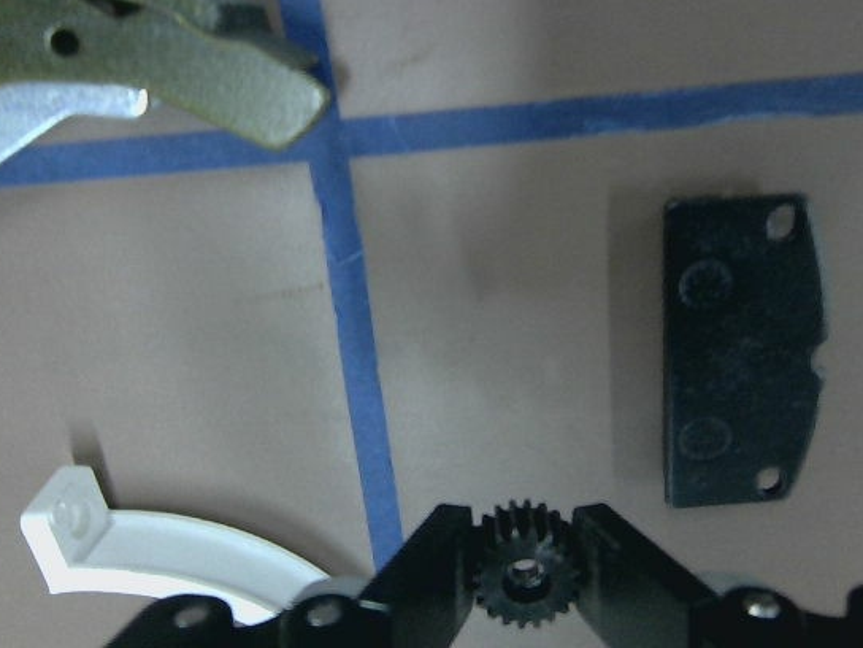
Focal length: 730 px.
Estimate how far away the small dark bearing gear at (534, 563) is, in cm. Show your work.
Actual span ≈ 1.7 cm
Opposite edges: (481, 563), (573, 563)
Apparent span = 573 - 481 = 92 px
Distance from the camera = focal length * actual span / apparent span = 730 * 1.7 / 92 = 13.5 cm
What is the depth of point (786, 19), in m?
0.167
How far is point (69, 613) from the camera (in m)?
0.224
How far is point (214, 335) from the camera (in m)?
0.194
